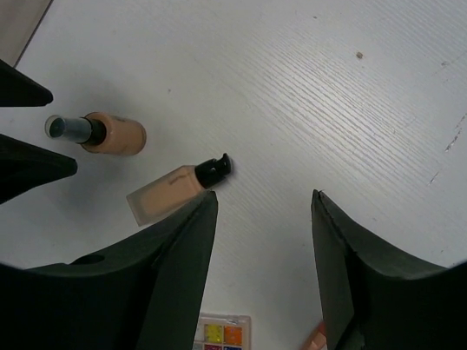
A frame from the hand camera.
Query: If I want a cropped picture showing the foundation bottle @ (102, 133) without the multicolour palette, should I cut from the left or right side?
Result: right
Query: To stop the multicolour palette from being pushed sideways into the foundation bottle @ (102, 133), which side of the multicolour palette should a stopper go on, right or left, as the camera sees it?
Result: left
